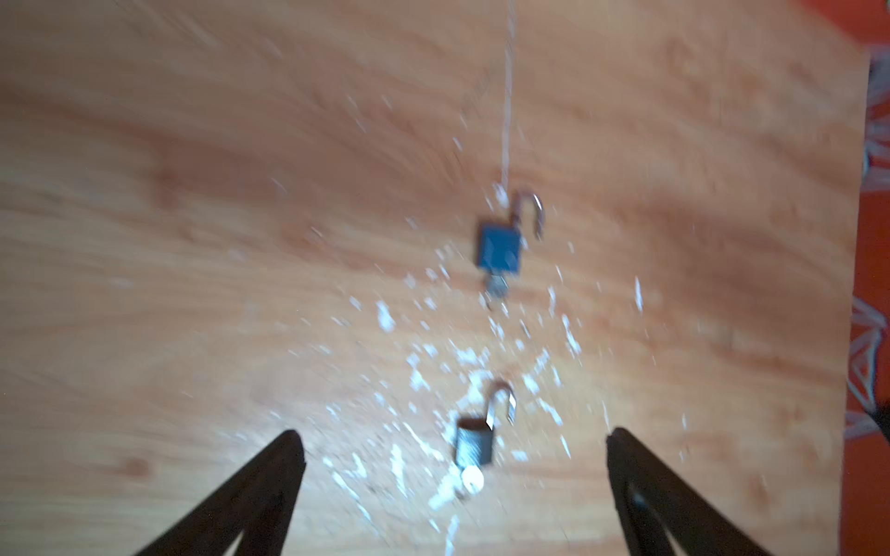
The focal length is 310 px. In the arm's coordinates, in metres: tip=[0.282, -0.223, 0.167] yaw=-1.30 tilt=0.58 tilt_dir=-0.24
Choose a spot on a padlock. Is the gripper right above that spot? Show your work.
Padlock: pixel (499, 253)
Going straight down, the gripper lands at: (386, 344)
Gap right in the image ≈ 0.091 m
Gap up in the image ≈ 0.068 m
Image right, in the arm's axes = (cos(yaw), sin(yaw)) = (cos(-1.30), sin(-1.30)) = (0.267, -0.964)
Image up, in the arm's axes = (-sin(yaw), cos(yaw)) = (0.964, 0.267)
Move = gap right · image right + gap up · image up = 0.091 · (0.267, -0.964) + 0.068 · (0.964, 0.267) = (0.090, -0.070) m
New position = tip + move = (0.282, -0.223) + (0.090, -0.070) = (0.372, -0.293) m
Length of the move = √(0.090² + (-0.070)²) = 0.114 m
Lined up (within 0.02 m)? 0.114 ≥ 0.02, so no
